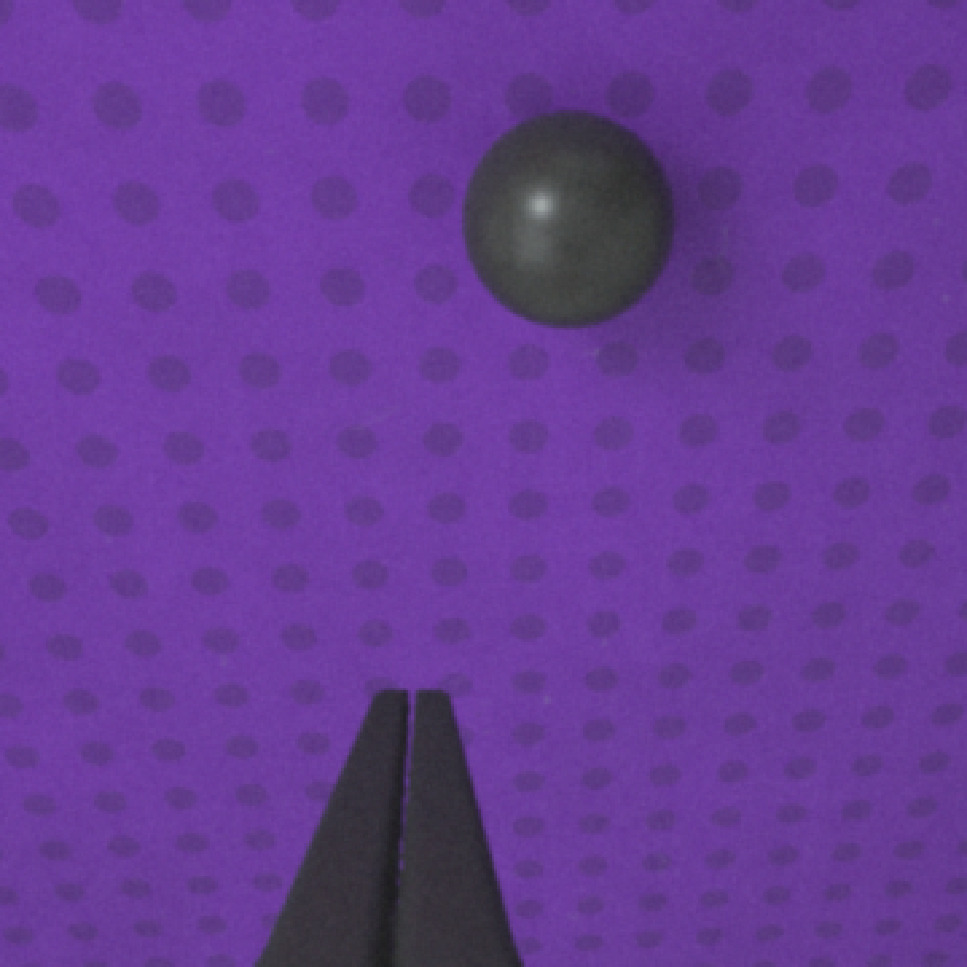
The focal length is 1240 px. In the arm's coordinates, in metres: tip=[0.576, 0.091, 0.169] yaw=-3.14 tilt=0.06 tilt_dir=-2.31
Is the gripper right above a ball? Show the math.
Ball: at (568, 218)
Where the gripper would land: (421, 228)
Gap right in the picture ≈ 0.026 m
Gap up in the picture ≈ 0.018 m
Picture right, in the arm's axes = (cos(yaw), sin(yaw)) = (cos(-3.14), sin(-3.14)) = (-1.000, -0.002)
Picture up, in the arm's axes = (-sin(yaw), cos(yaw)) = (0.002, -1.000)
Move = gap right × picture right + gap up × picture up = 0.026 × (-1.000, -0.002) + 0.018 × (0.002, -1.000) = (-0.026, -0.018) m
Target = tip + move = (0.576, 0.091) + (-0.026, -0.018) = (0.550, 0.073) m
Distance to move = √((-0.026)² + (-0.018)²) = 0.032 m
Lined up (within 0.02 m)? 0.032 ≥ 0.02, so no
